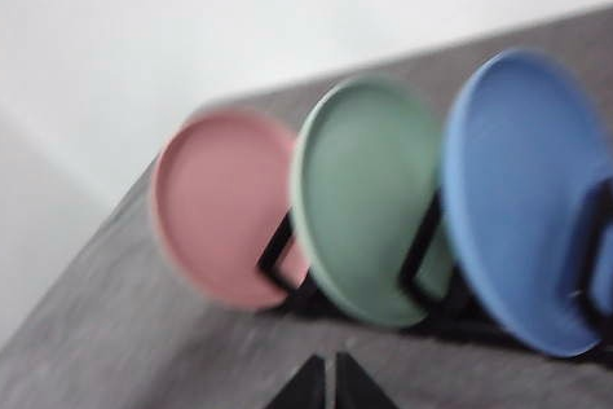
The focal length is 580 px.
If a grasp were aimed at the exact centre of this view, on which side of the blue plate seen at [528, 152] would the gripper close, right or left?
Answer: Left
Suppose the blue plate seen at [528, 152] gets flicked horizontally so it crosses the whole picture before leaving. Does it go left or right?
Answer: Left
